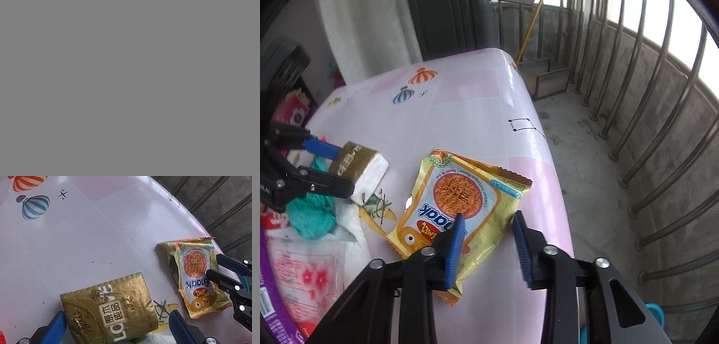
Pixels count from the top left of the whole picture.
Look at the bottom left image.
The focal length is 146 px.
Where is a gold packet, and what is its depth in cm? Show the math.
Location: (109, 314)
Edges: (102, 283), (118, 342)
Apparent size = √((118 − 102)² + (342 − 283)²) = 61 px
Actual size ≈ 5.0 cm
Distance from the camera = focal length × actual size ÷ apparent size = 146 × 5.0 ÷ 61 = 12.0 cm
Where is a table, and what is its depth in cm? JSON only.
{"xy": [70, 237], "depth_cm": 14.9}
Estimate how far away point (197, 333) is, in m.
0.077
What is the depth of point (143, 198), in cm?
18.1
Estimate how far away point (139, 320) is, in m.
0.114
